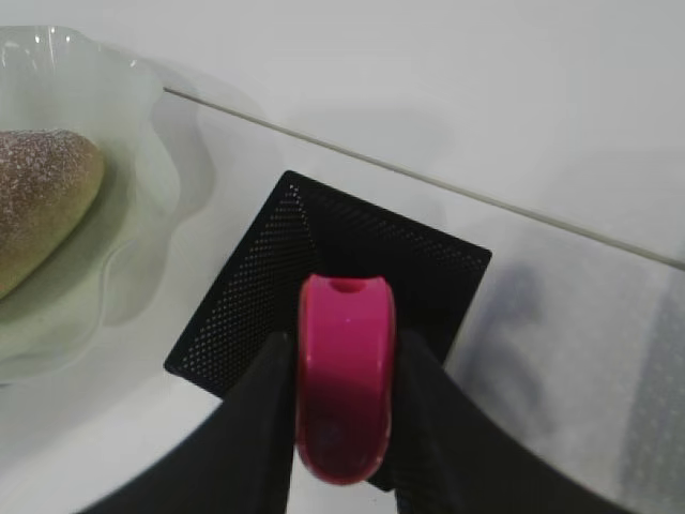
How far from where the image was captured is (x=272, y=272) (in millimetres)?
192

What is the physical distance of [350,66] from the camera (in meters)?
0.33

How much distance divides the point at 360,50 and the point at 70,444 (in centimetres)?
27.1

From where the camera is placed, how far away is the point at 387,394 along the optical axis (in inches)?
4.25

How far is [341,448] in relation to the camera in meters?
0.11

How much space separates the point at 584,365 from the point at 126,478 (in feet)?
0.70

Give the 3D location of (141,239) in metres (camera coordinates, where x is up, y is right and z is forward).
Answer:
(-0.002, -0.112, 0.291)

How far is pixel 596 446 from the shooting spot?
0.23 meters

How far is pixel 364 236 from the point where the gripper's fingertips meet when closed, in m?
0.07

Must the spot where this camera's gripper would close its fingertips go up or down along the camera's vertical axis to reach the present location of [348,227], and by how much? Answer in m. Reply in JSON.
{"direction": "up", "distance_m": 0.029}

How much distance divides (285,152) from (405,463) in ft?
0.77

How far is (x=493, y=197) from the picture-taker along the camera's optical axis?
0.28 m

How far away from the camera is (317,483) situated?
0.764 ft

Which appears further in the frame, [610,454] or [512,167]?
[512,167]

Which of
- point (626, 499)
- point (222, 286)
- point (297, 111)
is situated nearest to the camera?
point (222, 286)

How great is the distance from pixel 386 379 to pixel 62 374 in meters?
0.22

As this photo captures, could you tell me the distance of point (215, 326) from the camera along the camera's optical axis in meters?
0.17

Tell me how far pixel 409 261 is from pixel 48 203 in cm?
18.6

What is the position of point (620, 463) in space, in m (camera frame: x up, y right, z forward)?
(-0.095, 0.115, 0.222)

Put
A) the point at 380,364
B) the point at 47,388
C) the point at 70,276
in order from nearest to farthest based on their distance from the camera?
the point at 380,364 < the point at 47,388 < the point at 70,276

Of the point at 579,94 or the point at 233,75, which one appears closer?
the point at 579,94

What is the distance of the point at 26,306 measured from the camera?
281mm

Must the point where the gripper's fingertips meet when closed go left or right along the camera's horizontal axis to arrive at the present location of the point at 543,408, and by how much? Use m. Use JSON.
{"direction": "right", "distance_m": 0.089}

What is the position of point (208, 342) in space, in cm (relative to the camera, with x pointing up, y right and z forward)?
(-3.3, -4.3, 16.4)

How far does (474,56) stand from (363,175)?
10.6cm

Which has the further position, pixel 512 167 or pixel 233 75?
pixel 233 75

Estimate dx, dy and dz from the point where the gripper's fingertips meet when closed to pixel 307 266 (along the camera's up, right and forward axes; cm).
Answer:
(1.3, -1.5, 10.7)
